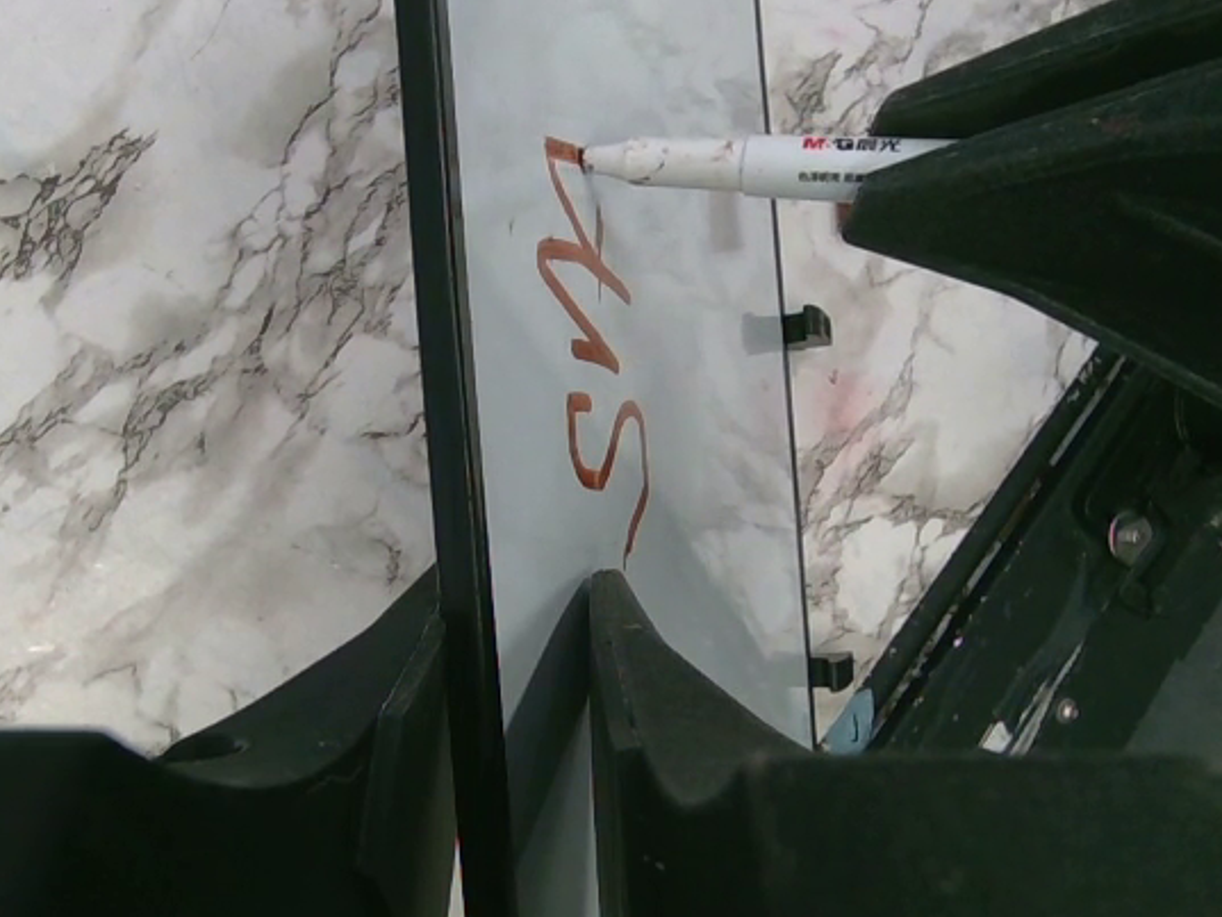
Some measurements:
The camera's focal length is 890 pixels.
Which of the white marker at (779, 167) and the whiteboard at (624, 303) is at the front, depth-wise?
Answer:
The nearer one is the white marker.
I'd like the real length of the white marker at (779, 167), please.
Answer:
Around 5.2 cm long.
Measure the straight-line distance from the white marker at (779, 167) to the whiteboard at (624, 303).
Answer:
Straight line: 4.4 cm.
